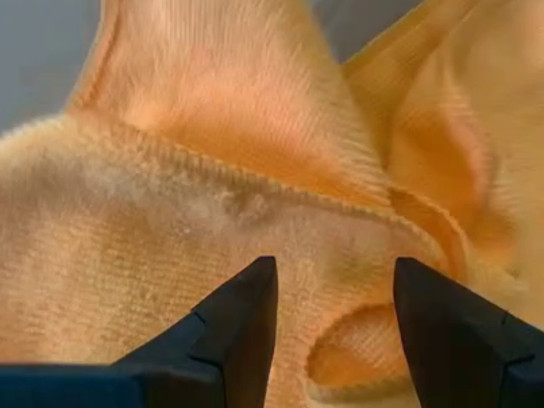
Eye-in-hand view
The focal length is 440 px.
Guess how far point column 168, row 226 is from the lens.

11.1 cm

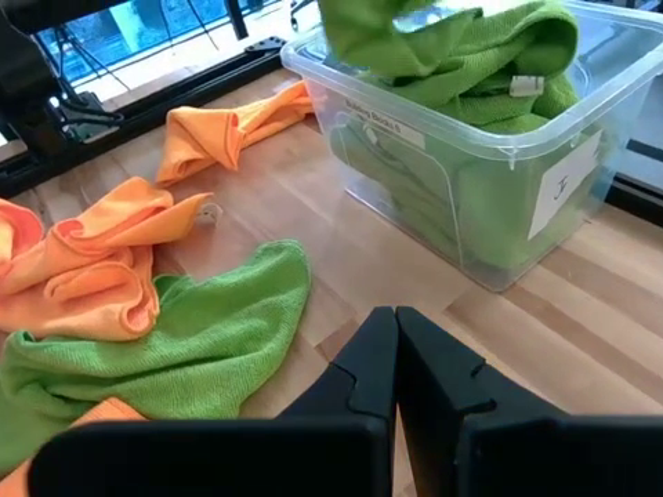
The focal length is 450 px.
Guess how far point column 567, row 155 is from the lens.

26.2 cm

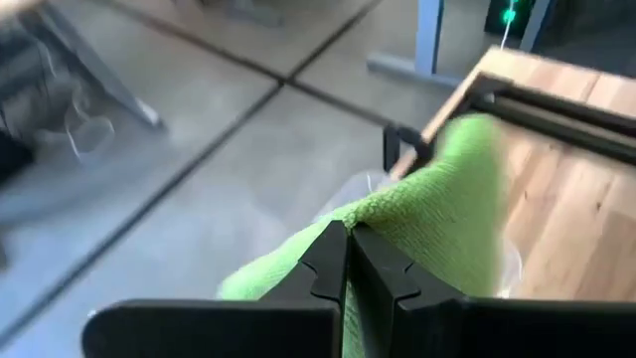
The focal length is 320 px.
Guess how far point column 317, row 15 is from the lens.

257.2 cm

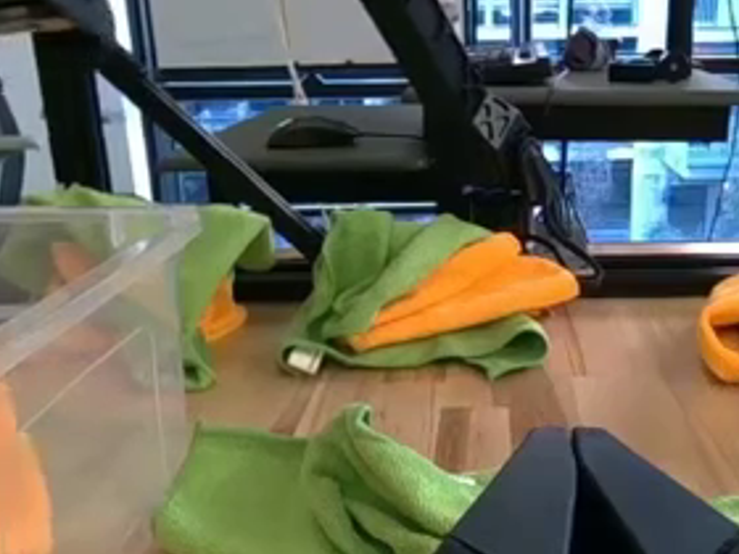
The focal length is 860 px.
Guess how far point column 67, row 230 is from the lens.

44.2 cm

